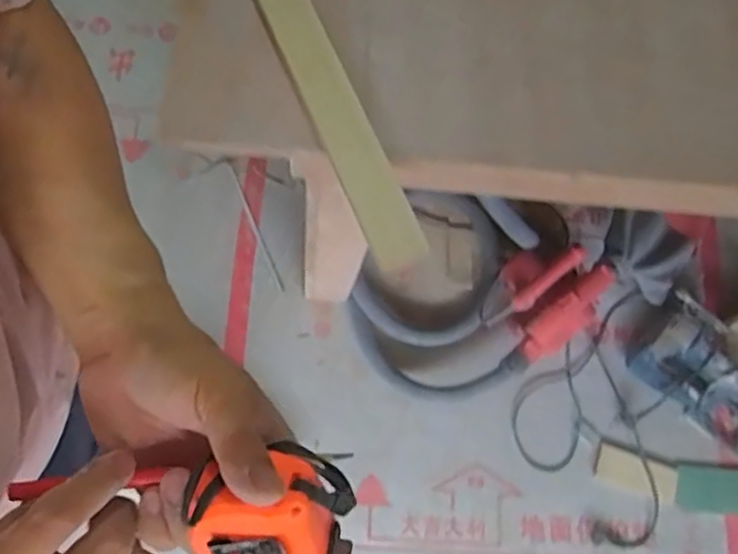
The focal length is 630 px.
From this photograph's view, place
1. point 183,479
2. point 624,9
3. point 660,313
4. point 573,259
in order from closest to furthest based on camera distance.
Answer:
point 183,479, point 624,9, point 573,259, point 660,313

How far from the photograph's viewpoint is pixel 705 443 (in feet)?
4.335

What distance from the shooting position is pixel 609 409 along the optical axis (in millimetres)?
1331

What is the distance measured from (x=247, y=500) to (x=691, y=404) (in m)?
1.298

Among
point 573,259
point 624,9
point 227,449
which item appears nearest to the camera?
point 227,449

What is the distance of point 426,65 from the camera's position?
0.661 metres

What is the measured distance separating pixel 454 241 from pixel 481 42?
781mm

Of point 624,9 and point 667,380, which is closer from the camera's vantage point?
point 624,9

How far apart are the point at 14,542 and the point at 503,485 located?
1.132 meters

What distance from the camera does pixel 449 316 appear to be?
133.4 cm

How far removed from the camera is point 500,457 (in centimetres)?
128.7

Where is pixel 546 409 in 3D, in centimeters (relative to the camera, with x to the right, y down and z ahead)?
(37.1, 27.6, 133.0)

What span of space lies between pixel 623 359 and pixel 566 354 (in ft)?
0.393

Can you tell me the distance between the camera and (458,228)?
4.748 feet

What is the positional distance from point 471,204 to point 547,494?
630 millimetres

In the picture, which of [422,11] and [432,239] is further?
[432,239]

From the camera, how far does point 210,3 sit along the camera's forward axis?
0.683 meters

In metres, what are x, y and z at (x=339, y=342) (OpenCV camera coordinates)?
(-0.064, 0.141, 1.352)

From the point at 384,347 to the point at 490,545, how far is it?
43.7 centimetres

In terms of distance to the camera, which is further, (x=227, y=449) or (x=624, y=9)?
(x=624, y=9)

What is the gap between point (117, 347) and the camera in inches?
12.08

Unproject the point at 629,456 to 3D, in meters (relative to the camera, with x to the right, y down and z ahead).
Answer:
(0.531, 0.367, 1.301)

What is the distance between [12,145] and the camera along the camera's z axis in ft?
1.058
